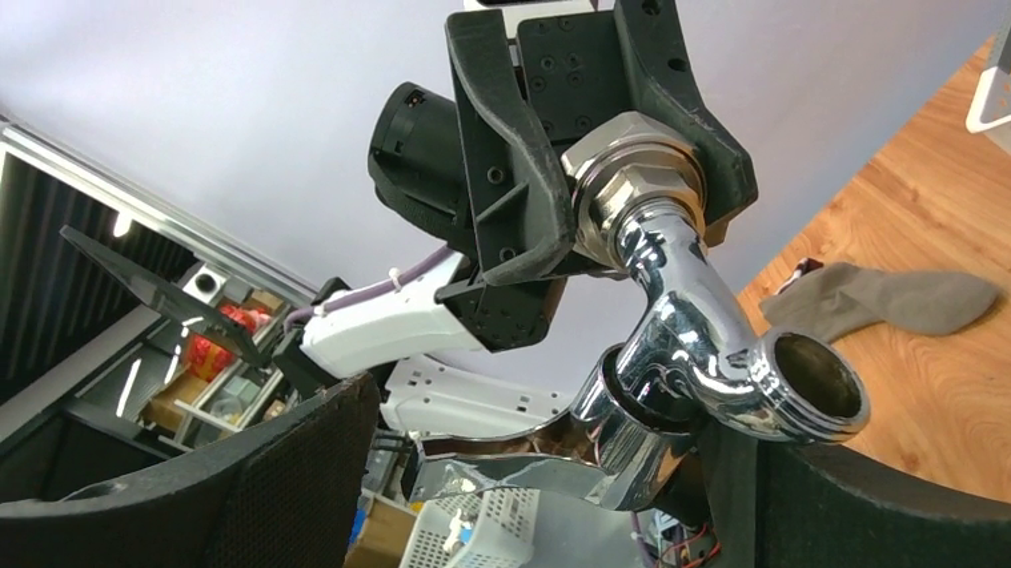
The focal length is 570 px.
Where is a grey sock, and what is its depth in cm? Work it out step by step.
Position in the image: (845, 298)
Endpoints: (761, 306), (999, 292)
Apparent size = √((999 − 761)² + (306 − 292)²) = 238 px
True size ≈ 21.7 cm
Depth = focal length × true size ÷ apparent size = 570 × 21.7 ÷ 238 = 52.0 cm
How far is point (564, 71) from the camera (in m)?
0.219
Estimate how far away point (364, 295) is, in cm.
44.1
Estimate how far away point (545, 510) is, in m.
0.859
